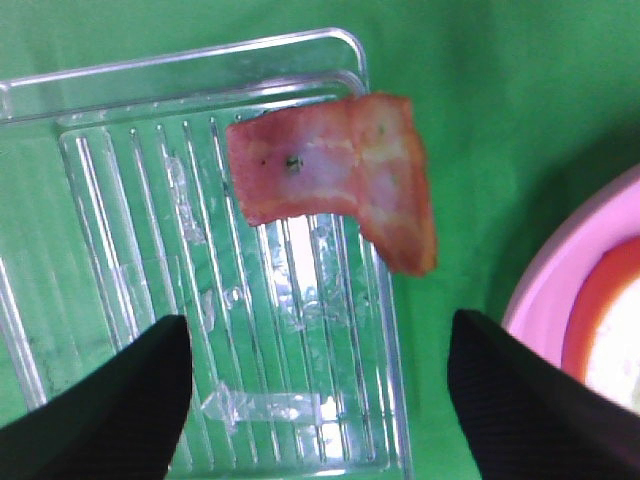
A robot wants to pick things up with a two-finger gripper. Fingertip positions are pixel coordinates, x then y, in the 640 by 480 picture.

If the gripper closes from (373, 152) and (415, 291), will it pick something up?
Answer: No

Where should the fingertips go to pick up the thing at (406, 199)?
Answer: [[324, 185], [460, 170]]

